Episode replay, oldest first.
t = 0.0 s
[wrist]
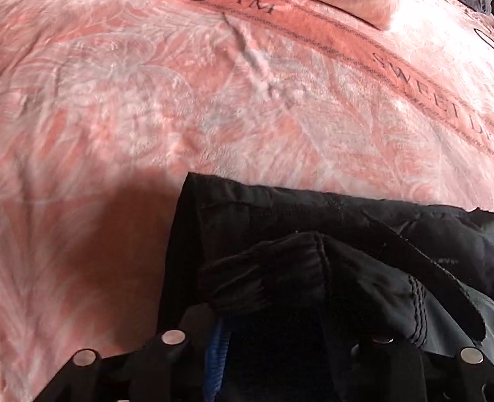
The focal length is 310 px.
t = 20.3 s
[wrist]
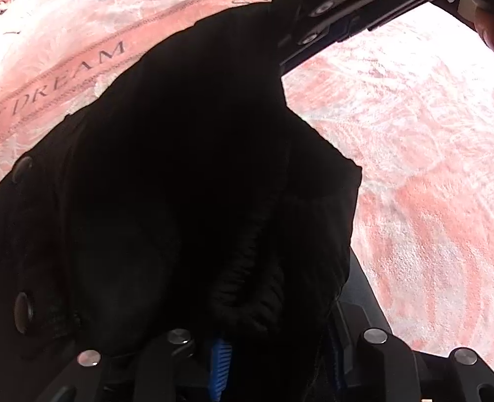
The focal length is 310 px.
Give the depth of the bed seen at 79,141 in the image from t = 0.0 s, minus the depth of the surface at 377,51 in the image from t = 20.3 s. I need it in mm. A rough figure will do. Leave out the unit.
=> -71
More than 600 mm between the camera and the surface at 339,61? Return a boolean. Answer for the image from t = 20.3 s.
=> false
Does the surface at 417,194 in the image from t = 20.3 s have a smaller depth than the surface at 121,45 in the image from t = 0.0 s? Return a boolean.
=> true
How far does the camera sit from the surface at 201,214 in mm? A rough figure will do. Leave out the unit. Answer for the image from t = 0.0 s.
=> 184
